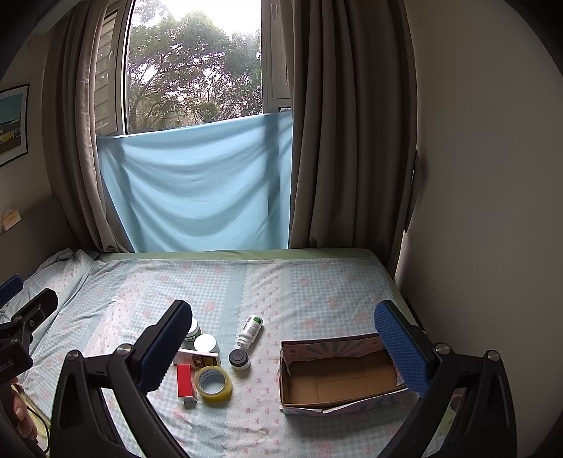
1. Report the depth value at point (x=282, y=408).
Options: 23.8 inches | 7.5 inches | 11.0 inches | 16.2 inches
16.2 inches
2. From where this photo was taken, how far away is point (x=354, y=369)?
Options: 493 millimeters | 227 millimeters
493 millimeters
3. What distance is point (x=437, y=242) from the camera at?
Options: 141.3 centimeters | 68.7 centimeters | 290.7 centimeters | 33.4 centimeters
68.7 centimeters
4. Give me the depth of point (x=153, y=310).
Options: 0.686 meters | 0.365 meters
0.686 meters
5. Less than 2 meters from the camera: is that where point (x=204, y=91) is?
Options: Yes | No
Yes
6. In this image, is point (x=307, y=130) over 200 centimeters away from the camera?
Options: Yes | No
No
